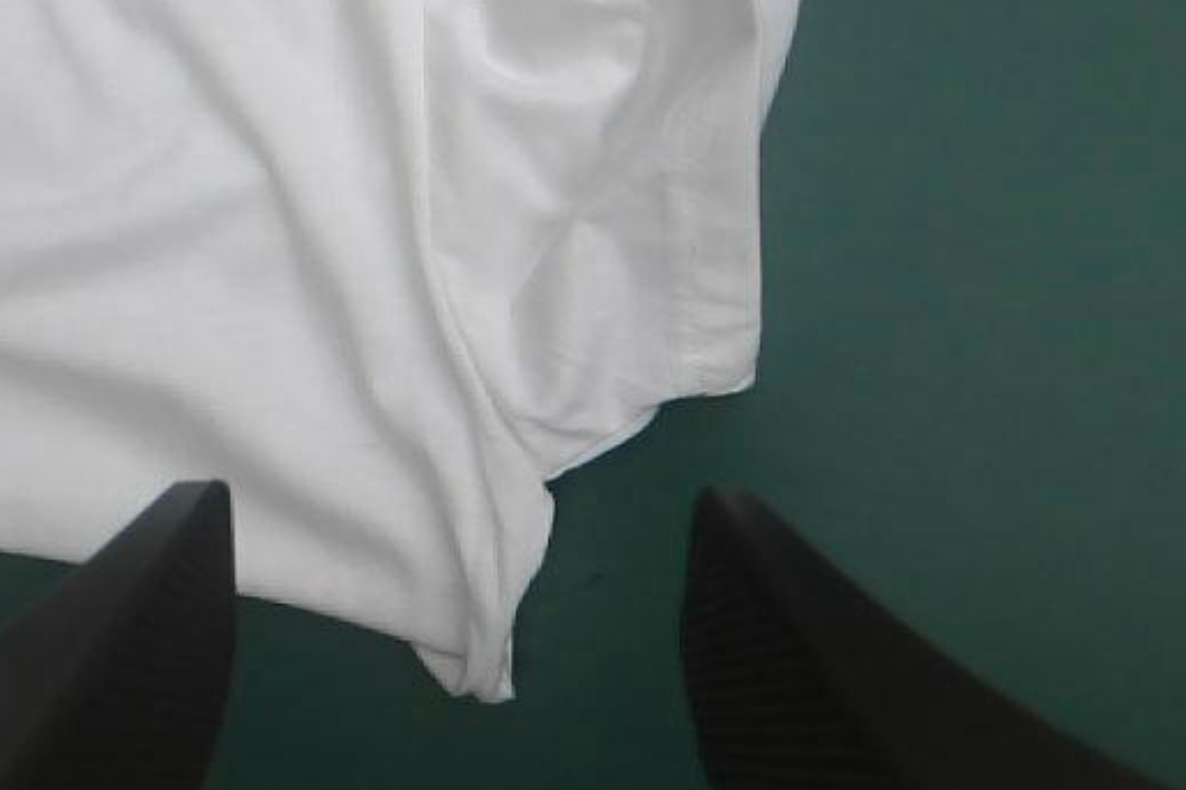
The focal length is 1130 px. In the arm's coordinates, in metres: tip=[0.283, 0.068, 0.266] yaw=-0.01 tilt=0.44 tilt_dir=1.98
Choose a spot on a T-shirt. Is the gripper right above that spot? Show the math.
T-shirt: pixel (272, 130)
Going straight down, the gripper lands at: (573, 422)
Gap right in the image ~ -0.084 m
Gap up in the image ~ 0.076 m
Image right, in the arm's axes = (cos(yaw), sin(yaw)) = (cos(-0.01), sin(-0.01)) = (1.000, -0.010)
Image up, in the arm's axes = (-sin(yaw), cos(yaw)) = (0.010, 1.000)
Move = gap right * image right + gap up * image up = -0.084 * (1.000, -0.010) + 0.076 * (0.010, 1.000) = (-0.083, 0.077) m
New position = tip + move = (0.283, 0.068) + (-0.083, 0.077) = (0.200, 0.145) m
Length of the move = sqrt((-0.083)**2 + 0.077**2) = 0.113 m
Lined up (within 0.02 m)? 0.113 >= 0.02, so no
